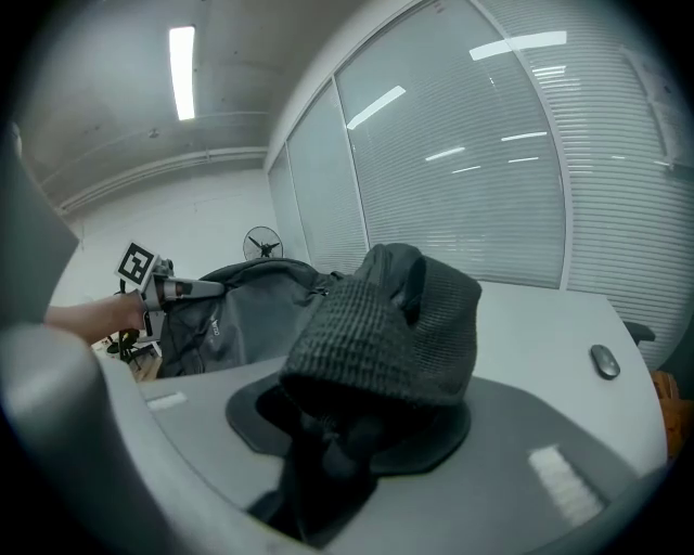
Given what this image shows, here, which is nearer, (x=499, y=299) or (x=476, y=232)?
(x=499, y=299)

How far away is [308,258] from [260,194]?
69.14 inches

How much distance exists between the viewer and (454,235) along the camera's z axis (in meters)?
0.69

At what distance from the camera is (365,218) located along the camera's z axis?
110.0 centimetres

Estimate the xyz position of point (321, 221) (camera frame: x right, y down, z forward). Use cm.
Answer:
(-27.5, -51.1, 155.7)

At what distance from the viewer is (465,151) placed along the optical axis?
0.51 m

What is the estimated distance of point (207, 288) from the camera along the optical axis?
225 mm

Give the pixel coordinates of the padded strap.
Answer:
(389, 324)

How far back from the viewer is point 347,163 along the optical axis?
1.05 metres

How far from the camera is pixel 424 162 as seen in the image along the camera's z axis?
2.209 feet

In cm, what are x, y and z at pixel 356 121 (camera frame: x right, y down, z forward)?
(4.5, -102.0, 86.8)

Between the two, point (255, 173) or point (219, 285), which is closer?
point (219, 285)

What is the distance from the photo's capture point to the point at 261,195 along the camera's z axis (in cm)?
262.7

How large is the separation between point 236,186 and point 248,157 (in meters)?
0.56

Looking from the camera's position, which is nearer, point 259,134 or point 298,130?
point 298,130

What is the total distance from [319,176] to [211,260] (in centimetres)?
233.8

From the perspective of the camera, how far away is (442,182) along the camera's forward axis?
0.65m

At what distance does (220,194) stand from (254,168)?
78.8cm
